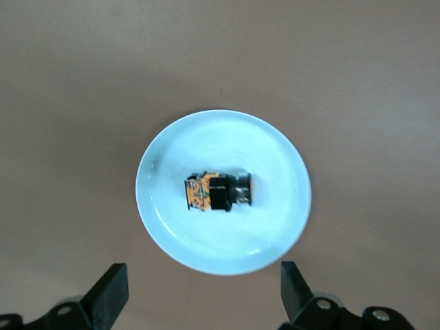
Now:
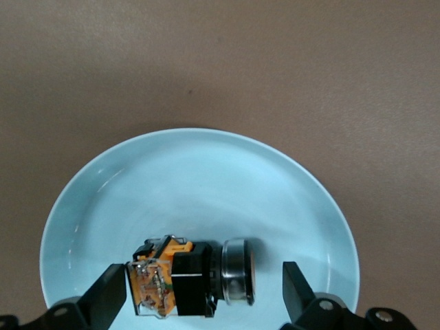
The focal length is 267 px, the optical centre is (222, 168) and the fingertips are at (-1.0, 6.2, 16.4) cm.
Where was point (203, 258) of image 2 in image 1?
[226, 180]
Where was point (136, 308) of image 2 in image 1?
[189, 206]
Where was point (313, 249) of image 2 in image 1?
[286, 182]
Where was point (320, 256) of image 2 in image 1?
[289, 186]
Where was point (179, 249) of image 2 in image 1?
[213, 175]
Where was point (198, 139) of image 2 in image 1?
[224, 116]
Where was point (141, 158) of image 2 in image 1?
[190, 127]
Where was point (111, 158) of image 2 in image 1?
[176, 126]
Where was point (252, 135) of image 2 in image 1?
[255, 114]
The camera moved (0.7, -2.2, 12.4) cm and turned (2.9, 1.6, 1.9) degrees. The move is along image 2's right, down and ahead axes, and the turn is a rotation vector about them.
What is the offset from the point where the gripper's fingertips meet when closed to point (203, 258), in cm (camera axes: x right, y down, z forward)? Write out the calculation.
Match in image 1: (226, 180)
Lens distortion: small
With the camera's turn undone = (226, 180) rotated by (-2.9, -1.6, -1.9) degrees = (219, 194)
Disparity in y = 194 - 258 = -64 px
Pixels from centre = 194 - 168 = 26 px
Depth = (focal length × move down - pixels from centre × move ahead) / disparity = (267 × (-2.2) - 26 × 12.4) / (-64) = (-587.4 - 322.4) / (-64) = -909.8 / (-64) = 14.2 cm
Right of the camera = (x - centre x) × depth / focal length = (203 - 222) × 14.2 / 267 = -1.0 cm
Down from the camera = (y - centre y) × depth / focal length = (258 - 168) × 14.2 / 267 = 4.8 cm
Offset = (right, down, depth) - fingertips = (-1.0, 4.8, 14.2) - (-1.0, 6.2, 16.4) = (0.0, -1.4, -2.2) cm
Between the fingers? maybe
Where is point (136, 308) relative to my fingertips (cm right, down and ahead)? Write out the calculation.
Match in image 1: (189, 206)
Lens distortion: small
With the camera's turn undone = (189, 206) rotated by (-2.9, -1.6, -1.9) degrees = (183, 221)
Disparity in y = 221 - 308 = -87 px
Pixels from centre = 221 - 168 = 53 px
Depth = (focal length × move down - pixels from centre × move ahead) / disparity = (267 × (-2.2) - 53 × 12.4) / (-87) = (-587.4 - 657.2) / (-87) = -1244.6 / (-87) = 14.3 cm
Right of the camera = (x - centre x) × depth / focal length = (136 - 222) × 14.3 / 267 = -4.6 cm
Down from the camera = (y - centre y) × depth / focal length = (308 - 168) × 14.3 / 267 = 7.5 cm
Offset = (right, down, depth) - fingertips = (-4.6, 7.5, 14.3) - (-1.0, 6.2, 16.4) = (-3.6, 1.3, -2.1) cm
Between the fingers? maybe
